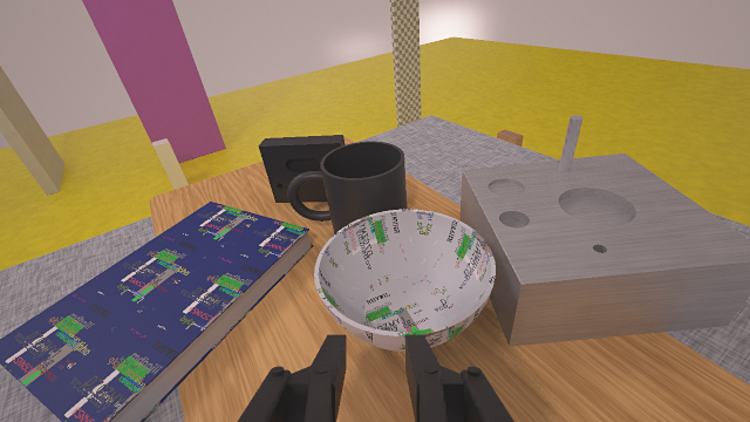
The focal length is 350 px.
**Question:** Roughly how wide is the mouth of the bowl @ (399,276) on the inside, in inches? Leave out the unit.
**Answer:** 4.4

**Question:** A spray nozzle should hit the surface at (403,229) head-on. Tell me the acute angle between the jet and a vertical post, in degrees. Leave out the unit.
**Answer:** 70

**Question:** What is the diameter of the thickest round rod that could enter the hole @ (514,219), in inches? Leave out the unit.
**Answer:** 0.8

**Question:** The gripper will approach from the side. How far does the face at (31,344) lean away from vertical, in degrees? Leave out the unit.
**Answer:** 90

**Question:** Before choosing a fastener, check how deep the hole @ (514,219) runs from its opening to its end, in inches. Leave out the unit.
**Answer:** 0.3

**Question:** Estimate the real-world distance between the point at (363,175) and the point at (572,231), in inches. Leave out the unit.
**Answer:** 7.8

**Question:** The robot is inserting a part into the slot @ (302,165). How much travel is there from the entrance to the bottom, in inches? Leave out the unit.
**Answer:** 0.2

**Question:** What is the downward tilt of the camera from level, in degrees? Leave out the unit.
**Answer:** 35

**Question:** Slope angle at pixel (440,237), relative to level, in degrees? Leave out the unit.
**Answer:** 68

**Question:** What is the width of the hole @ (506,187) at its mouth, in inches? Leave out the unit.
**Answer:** 1.1

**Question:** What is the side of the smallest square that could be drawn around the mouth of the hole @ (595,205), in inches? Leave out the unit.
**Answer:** 1.9

